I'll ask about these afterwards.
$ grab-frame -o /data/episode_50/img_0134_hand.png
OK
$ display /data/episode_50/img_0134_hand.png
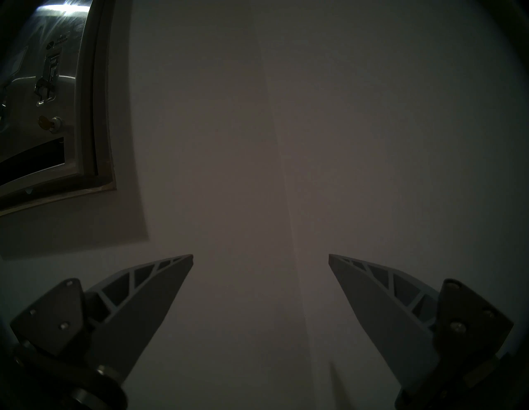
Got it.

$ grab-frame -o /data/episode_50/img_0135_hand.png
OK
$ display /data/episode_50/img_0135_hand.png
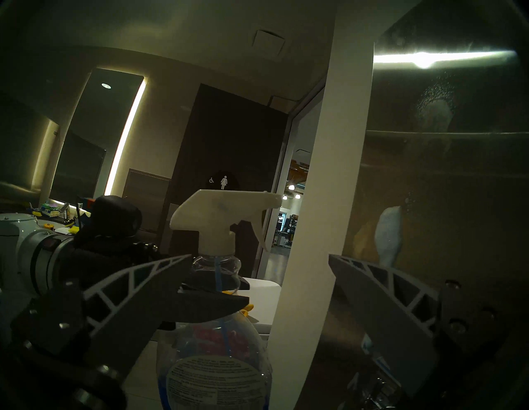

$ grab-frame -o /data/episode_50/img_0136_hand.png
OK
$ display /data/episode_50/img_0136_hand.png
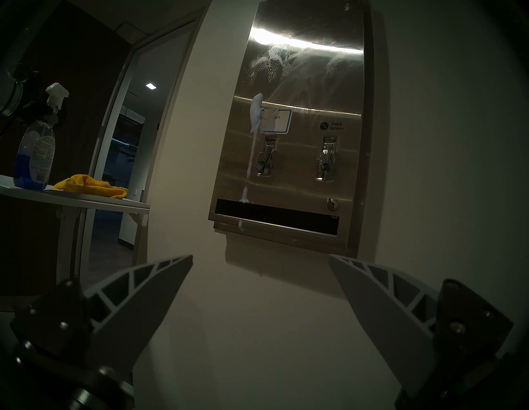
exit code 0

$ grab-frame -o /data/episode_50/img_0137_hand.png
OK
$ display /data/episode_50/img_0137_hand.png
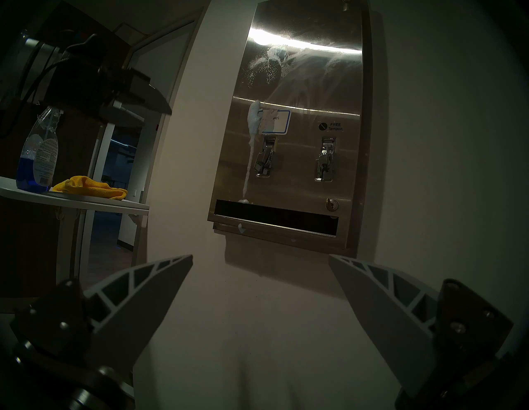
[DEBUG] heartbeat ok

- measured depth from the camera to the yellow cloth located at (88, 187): 50.3 centimeters.
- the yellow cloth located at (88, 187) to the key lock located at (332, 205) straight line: 63.2 centimeters.
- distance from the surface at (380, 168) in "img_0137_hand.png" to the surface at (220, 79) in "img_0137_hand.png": 52.3 centimeters.
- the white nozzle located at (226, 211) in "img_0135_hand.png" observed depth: 17.8 centimeters.
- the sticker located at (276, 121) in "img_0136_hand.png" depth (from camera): 42.5 centimeters.
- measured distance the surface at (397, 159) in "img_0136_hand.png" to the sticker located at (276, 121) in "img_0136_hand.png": 25.7 centimeters.
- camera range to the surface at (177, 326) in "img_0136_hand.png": 52.8 centimeters.
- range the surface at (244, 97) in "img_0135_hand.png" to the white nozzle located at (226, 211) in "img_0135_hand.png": 212.5 centimeters.
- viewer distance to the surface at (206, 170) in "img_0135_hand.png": 177.8 centimeters.
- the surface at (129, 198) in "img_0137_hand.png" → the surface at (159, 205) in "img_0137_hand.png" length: 394.6 centimeters.
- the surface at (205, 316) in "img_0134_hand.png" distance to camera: 29.8 centimeters.
